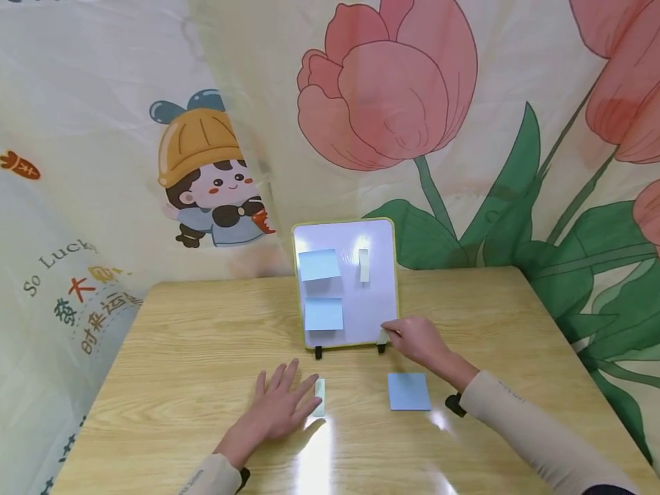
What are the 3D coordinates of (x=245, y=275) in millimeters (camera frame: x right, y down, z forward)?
(-225, 83, 879)

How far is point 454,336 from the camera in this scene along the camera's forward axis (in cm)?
73.1

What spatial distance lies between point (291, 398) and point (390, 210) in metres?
0.460

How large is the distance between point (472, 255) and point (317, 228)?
44.5 cm

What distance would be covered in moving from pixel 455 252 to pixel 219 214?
0.580m

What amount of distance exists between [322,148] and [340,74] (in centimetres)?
12.7

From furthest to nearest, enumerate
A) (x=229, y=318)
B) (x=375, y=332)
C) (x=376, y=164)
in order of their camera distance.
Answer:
(x=229, y=318)
(x=375, y=332)
(x=376, y=164)

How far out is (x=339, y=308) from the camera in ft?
2.224

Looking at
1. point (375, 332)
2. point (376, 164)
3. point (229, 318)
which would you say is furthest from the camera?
point (229, 318)

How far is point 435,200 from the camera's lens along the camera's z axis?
26.69 inches

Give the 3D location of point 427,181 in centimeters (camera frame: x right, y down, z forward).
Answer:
(19.8, -14.8, 64.3)

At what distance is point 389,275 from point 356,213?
16.7cm

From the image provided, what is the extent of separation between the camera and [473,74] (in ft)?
1.545

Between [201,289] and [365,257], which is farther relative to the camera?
[201,289]

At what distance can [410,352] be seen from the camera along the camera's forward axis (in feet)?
1.720

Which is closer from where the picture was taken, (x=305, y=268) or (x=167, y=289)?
(x=305, y=268)

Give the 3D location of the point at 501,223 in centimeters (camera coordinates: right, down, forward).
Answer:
(39.3, -6.2, 72.4)

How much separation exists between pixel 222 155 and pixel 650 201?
77.3 cm

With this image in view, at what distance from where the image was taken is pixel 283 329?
2.521ft

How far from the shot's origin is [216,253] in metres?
0.796

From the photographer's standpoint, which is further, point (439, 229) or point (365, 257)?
point (439, 229)

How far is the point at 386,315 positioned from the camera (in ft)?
2.250

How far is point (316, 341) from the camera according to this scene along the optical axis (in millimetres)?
689
